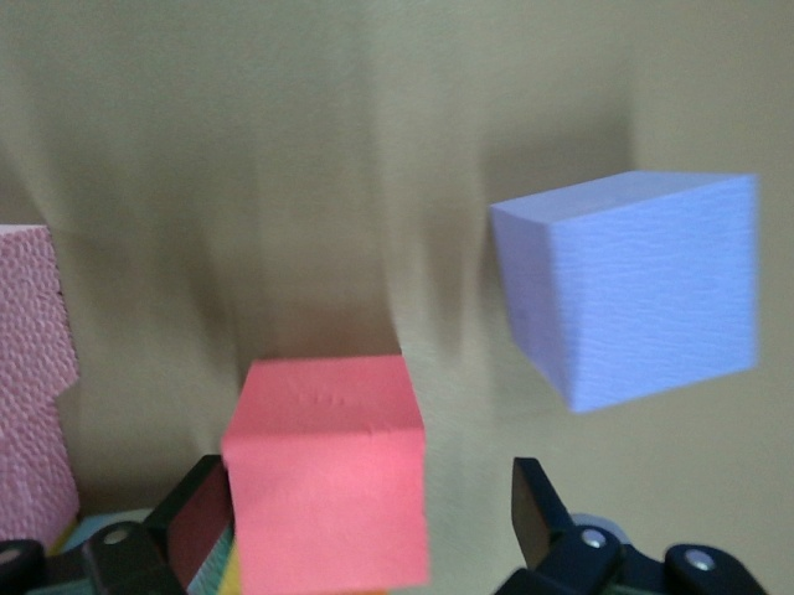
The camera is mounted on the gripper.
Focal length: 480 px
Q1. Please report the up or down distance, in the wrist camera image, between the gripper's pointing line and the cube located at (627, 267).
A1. Up by 7.5 cm.

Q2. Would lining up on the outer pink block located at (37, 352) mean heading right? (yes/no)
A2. No.

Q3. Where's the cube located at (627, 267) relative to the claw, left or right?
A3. Right.

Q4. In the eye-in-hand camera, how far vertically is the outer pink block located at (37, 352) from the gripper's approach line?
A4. Up by 4.5 cm.

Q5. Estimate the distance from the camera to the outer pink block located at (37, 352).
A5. 16.5 cm.

